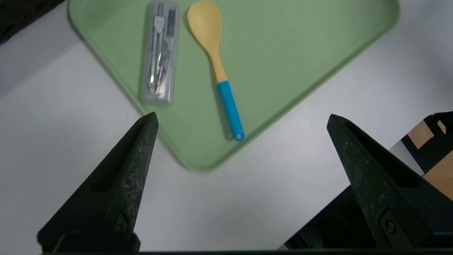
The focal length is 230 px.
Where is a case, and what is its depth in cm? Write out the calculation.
Pixel: (160, 56)
Edges: (145, 51), (176, 54)
Apparent span = √((176 - 145)² + (54 - 51)²) = 31 px
True span ≈ 3.6 cm
Distance from the camera = focal length · true span / apparent span = 230 · 3.6 / 31 = 26.7 cm
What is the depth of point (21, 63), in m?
0.263
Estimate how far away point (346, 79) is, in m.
0.324
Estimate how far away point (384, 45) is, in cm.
33.4
